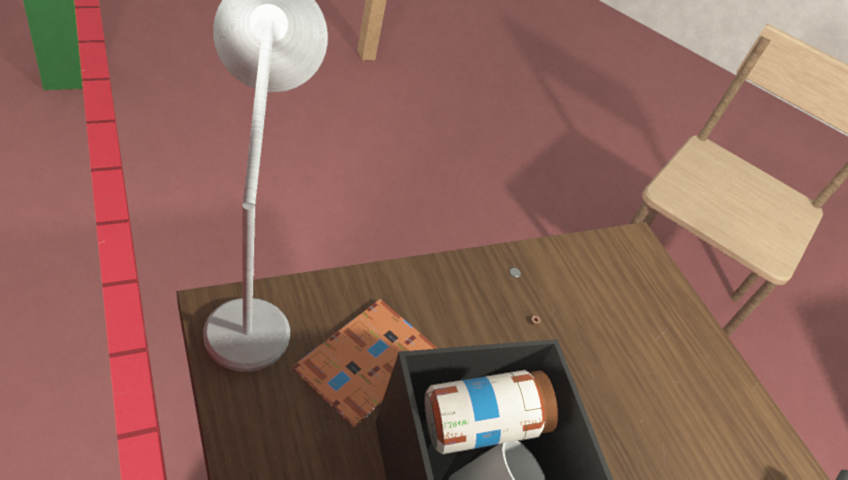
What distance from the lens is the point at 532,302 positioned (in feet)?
3.654

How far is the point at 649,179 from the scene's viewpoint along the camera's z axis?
9.044 ft

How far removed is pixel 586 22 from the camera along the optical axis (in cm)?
350.2

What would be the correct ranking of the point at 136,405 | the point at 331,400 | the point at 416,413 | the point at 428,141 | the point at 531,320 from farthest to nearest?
the point at 428,141, the point at 531,320, the point at 331,400, the point at 416,413, the point at 136,405

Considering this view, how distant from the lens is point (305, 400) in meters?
0.920

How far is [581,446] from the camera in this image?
79.6cm

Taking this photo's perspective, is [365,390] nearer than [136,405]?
No

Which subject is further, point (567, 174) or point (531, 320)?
point (567, 174)

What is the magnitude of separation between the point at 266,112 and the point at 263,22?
1847 mm

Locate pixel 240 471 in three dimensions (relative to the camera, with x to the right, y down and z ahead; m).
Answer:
(-0.219, 0.276, 0.841)

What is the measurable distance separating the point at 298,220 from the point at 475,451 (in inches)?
56.50

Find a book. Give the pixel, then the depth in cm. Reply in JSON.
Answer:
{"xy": [360, 361], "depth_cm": 96.6}

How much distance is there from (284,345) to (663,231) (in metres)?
1.941

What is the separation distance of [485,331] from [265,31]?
1.769 feet

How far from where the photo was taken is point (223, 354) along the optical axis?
92.0 centimetres

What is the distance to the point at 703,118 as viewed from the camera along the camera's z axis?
313.5cm

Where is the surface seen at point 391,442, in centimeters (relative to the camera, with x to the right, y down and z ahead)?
(-3.9, 24.2, 84.1)

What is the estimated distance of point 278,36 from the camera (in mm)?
765
